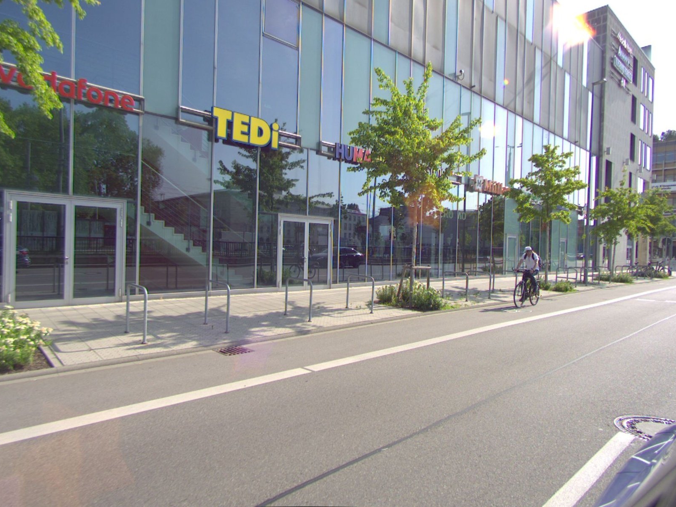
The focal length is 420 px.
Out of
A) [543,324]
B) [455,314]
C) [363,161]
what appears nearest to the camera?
[543,324]

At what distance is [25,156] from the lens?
8356mm

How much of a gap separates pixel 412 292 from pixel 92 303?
803 cm

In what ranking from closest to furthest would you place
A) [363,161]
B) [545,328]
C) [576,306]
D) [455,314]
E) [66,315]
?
[66,315] < [545,328] < [455,314] < [363,161] < [576,306]

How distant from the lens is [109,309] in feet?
28.7

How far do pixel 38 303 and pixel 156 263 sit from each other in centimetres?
461

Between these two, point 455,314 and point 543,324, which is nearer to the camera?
point 543,324

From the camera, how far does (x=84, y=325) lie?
7269 millimetres

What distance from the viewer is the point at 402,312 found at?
1045cm

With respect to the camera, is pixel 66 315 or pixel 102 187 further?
pixel 102 187

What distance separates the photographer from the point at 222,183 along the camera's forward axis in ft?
54.6

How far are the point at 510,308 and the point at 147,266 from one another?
35.8ft

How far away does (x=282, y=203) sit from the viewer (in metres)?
17.7

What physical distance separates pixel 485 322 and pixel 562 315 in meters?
2.58

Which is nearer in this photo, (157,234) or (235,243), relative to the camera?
(157,234)

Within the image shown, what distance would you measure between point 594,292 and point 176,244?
16.3 metres

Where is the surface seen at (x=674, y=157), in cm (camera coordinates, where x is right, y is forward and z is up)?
(5725, 7586, 1582)

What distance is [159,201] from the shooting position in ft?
42.8

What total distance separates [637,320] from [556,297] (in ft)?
18.3

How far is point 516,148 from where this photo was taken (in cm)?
2447

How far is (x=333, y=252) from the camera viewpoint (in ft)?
48.6

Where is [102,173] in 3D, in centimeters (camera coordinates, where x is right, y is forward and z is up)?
(-554, 948, 182)

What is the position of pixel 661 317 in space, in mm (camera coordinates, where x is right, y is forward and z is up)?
(7709, 10634, -1459)
